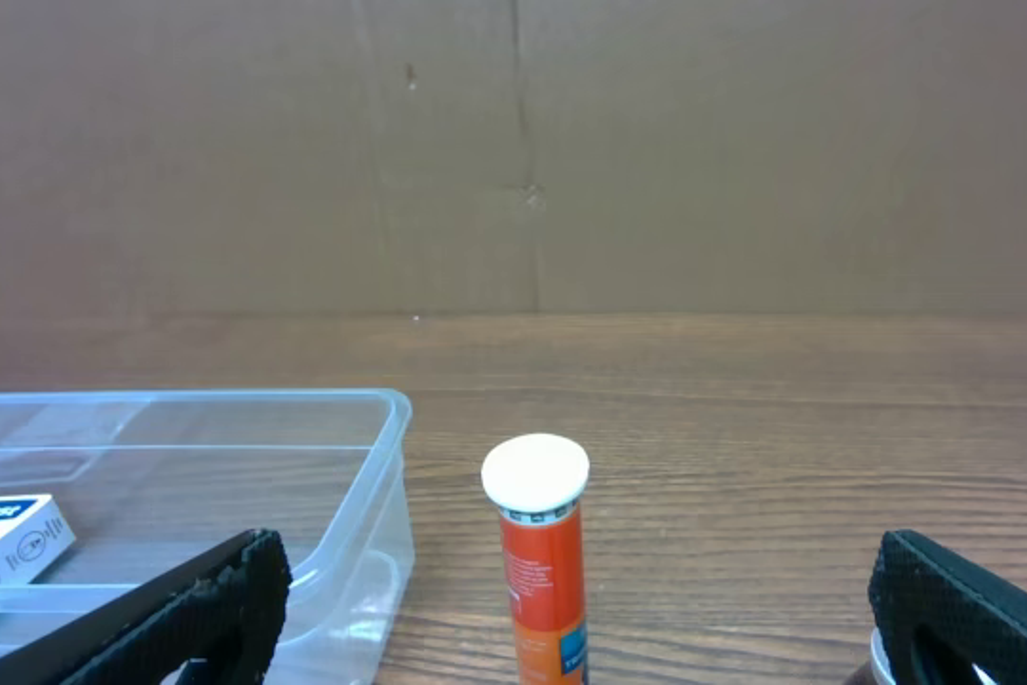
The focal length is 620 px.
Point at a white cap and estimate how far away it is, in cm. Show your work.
Location: (535, 467)
Endpoints: (482, 473), (586, 473)
Span in the image = 586 - 482 = 104 px
True span ≈ 3.3 cm
Distance = focal length × true span / span in the image = 620 × 3.3 / 104 = 19.7 cm
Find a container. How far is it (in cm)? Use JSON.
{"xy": [172, 469], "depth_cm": 36.0}
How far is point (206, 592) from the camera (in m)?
0.077
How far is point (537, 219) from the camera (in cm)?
59.9
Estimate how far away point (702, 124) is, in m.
0.545
